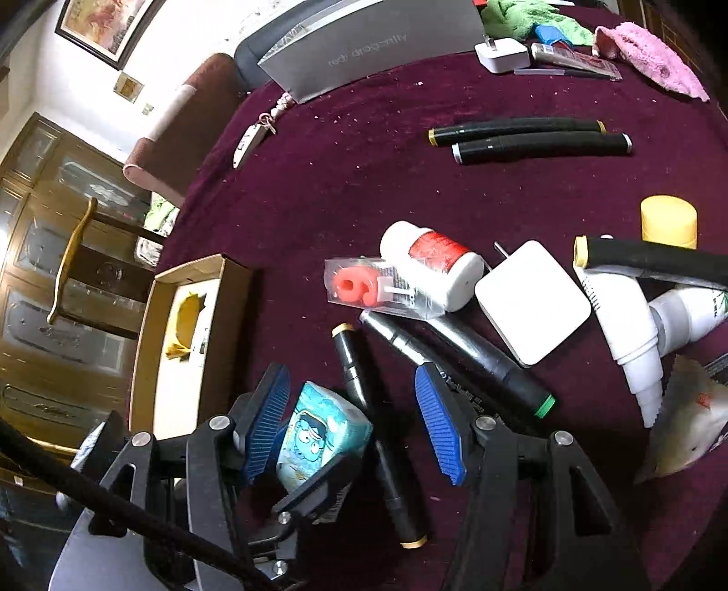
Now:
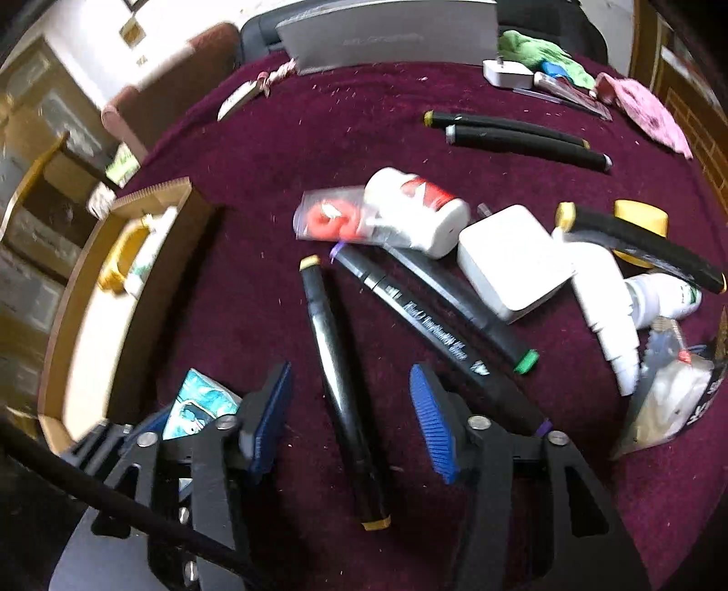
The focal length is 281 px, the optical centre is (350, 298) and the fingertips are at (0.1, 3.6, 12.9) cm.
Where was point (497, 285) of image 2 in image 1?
[512, 339]
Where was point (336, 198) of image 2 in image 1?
[355, 265]
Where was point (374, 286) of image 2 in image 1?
[403, 347]
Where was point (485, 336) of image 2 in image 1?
[505, 387]
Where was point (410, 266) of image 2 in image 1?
[431, 322]
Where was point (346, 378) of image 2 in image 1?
[379, 422]
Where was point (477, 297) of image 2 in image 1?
[496, 349]
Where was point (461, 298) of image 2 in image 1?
[480, 351]
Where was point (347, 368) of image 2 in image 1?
[381, 415]
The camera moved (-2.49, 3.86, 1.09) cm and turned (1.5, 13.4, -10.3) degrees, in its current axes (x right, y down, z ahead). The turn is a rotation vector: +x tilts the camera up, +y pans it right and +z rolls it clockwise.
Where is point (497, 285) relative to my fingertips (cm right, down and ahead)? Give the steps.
In image 1: (512, 339)
Lens distortion: too large to triangulate
Depth by eye ≈ 11.5 cm
Right of the camera ≈ 6.7 cm
Down from the camera ≈ -0.6 cm
Offset = (right, down, depth) − fingertips = (6.7, -0.6, 11.5) − (0.1, 3.6, 12.9) = (6.6, -4.2, -1.4) cm
Between the fingers? no
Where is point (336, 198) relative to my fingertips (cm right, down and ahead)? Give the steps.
In image 1: (355, 265)
Lens distortion: small
Corrected for the turn = (355, 265) rotated by (-1.5, -13.4, 10.3) degrees = (294, 267)
Disparity in y = 267 − 198 = 69 px
Pixels from centre = 267 − 298 = -31 px
Depth = (focal length × move down − pixels from centre × move ahead) / disparity = (281 × 3.86 − (-31) × 1.09) / 69 = (1084.66 − (-33.79)) / 69 = 1118.45 / 69 = 16.2 cm
Right of the camera ≈ -0.8 cm
Down from the camera ≈ -6.0 cm
Offset = (right, down, depth) − fingertips = (-0.8, -6.0, 16.2) − (0.1, 3.6, 12.9) = (-0.9, -9.6, 3.3) cm
Between the fingers? no
